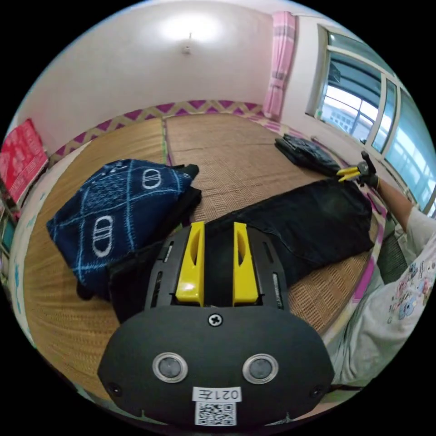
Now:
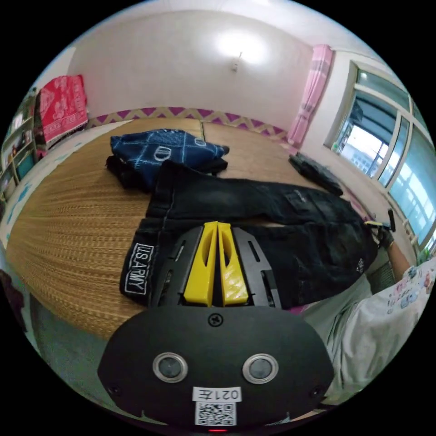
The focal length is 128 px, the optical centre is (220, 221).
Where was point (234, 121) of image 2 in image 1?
[201, 108]
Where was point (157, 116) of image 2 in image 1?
[115, 128]
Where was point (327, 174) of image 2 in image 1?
[321, 153]
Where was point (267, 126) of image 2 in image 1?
[238, 104]
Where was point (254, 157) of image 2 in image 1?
[235, 157]
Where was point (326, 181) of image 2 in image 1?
[325, 166]
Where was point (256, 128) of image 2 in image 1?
[227, 109]
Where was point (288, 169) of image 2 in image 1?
[279, 161]
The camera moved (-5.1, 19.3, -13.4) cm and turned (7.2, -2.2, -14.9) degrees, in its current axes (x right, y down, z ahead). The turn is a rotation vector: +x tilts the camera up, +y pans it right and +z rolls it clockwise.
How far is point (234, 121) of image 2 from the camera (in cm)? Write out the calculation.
Same point in image 1: (201, 108)
Lens distortion: too large to triangulate
Depth: about 172.6 cm
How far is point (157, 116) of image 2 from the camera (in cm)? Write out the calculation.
Same point in image 1: (115, 128)
Lens distortion: too large to triangulate
Depth: about 145.3 cm
